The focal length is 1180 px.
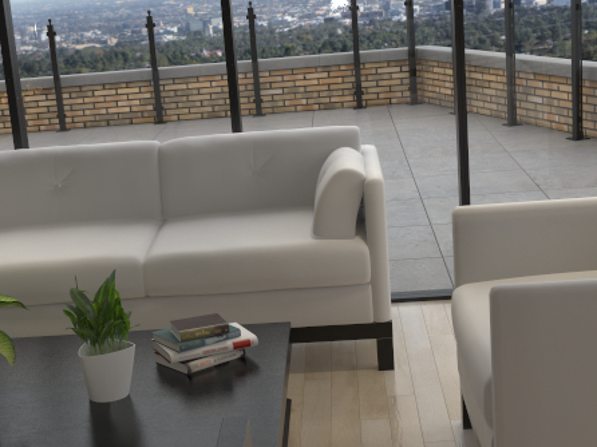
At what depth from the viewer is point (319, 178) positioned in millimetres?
4754

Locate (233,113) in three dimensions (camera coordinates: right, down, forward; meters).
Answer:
(-0.29, -0.48, 5.21)

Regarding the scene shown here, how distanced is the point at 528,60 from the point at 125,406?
8.71 feet

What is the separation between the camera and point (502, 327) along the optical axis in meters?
2.85

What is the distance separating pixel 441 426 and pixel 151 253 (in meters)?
1.29

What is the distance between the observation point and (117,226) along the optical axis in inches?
192

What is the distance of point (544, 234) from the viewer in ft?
12.3

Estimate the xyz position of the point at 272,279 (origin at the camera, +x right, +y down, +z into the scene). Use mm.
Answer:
(-99, 209, 4408)

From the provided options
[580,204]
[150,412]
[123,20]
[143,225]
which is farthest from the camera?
[123,20]

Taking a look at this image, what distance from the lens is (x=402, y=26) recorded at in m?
5.16

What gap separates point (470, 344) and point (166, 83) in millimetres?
2460

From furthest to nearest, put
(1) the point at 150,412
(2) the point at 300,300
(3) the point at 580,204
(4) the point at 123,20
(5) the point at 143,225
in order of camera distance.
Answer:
1. (4) the point at 123,20
2. (5) the point at 143,225
3. (2) the point at 300,300
4. (3) the point at 580,204
5. (1) the point at 150,412

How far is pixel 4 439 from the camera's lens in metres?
3.16

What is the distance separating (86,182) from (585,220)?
2176mm

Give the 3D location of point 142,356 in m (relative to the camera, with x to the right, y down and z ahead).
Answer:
(-0.50, 0.43, 3.77)

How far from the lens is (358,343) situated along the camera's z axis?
15.9ft

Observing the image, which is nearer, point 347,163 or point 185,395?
point 185,395

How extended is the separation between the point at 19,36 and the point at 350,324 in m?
2.01

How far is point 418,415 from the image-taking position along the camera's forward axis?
4.06 meters

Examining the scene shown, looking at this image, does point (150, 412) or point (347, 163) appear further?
point (347, 163)

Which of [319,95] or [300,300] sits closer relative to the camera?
[300,300]

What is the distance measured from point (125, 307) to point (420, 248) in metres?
1.53

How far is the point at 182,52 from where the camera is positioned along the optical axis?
521 cm
